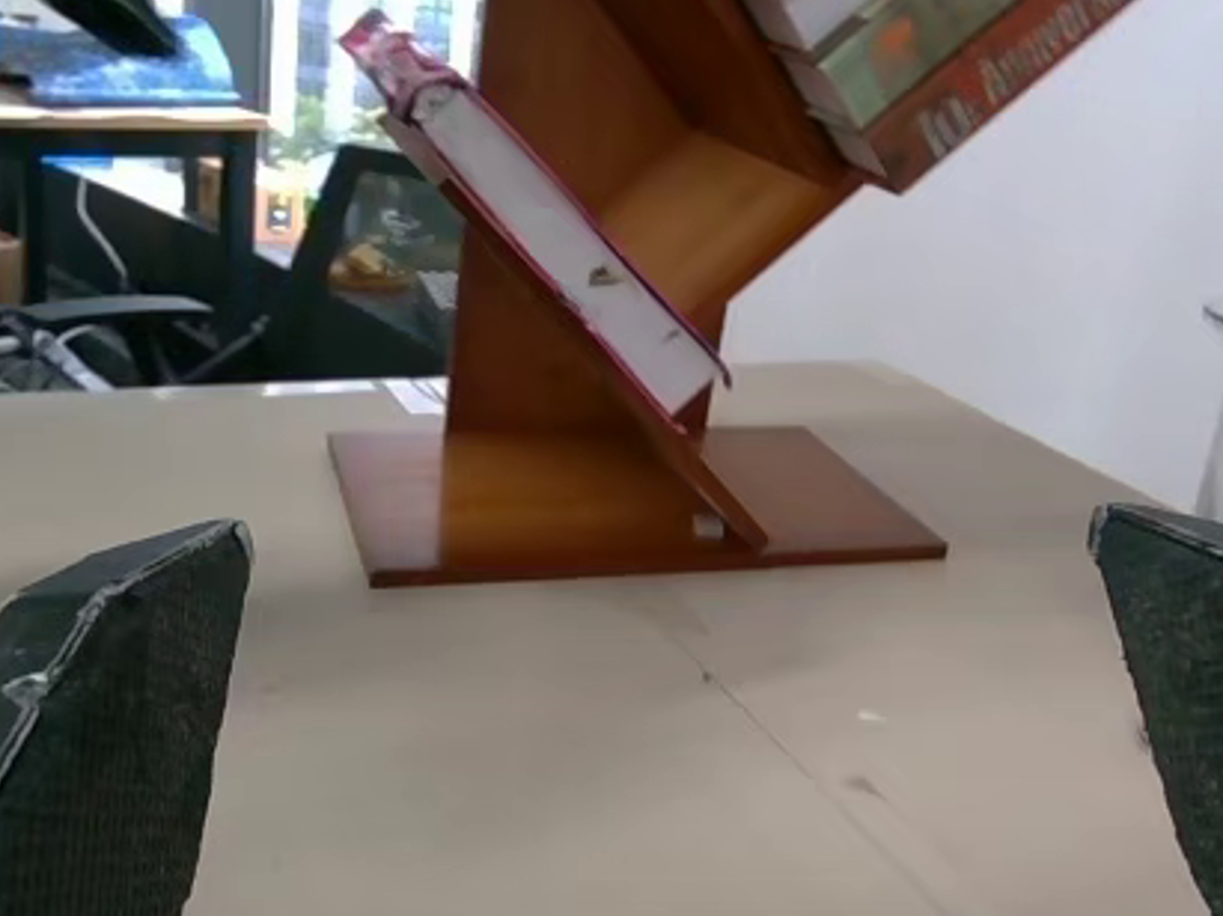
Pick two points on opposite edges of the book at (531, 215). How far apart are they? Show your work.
Actual size ≈ 21.2 cm
Opposite edges: (353, 29), (702, 394)
Apparent size = √((702 − 353)² + (394 − 29)²) = 505 px
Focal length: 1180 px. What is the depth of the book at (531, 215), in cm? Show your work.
Depth = focal length × actual size ÷ apparent size = 1180 × 21.2 ÷ 505 = 49.5 cm
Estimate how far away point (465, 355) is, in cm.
66.1
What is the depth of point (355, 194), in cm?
122.1
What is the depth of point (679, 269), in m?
0.57
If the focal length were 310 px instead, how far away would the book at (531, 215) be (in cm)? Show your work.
Depth = focal length × actual size ÷ apparent size = 310 × 21.2 ÷ 505 = 13.0 cm
